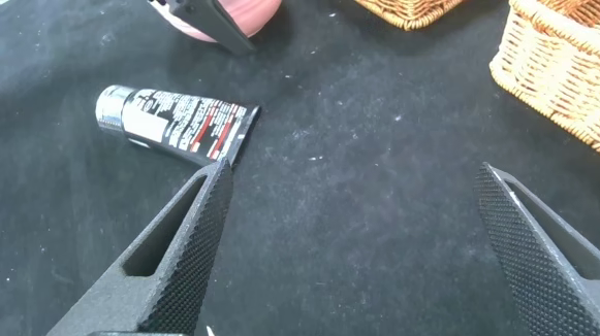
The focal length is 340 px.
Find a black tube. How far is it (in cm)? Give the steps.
Pixel: (176, 119)
Edge pixels: (95, 109), (241, 138)
Apparent span = √((241 − 95)² + (138 − 109)²) = 149 px
Real span ≈ 12.8 cm
Depth = focal length × real span ÷ apparent span = 340 × 12.8 ÷ 149 = 29.2 cm
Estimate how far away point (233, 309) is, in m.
0.23
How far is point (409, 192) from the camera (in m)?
0.24
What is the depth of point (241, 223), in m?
0.26
